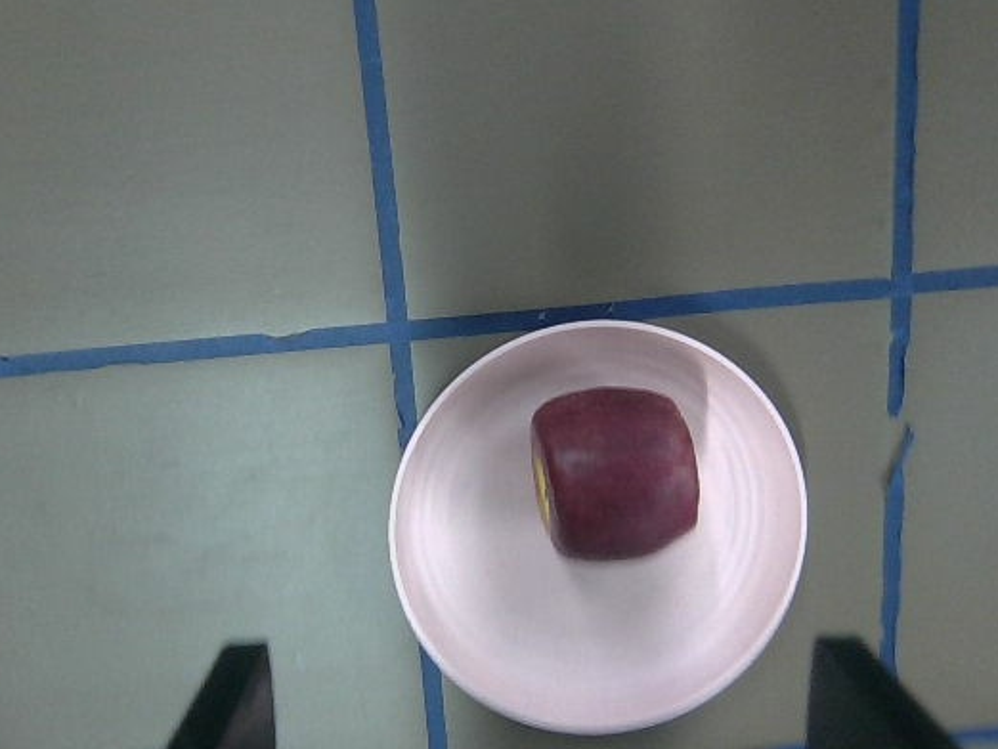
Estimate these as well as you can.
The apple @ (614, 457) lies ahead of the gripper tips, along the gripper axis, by 210 mm.
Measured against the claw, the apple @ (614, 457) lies right.
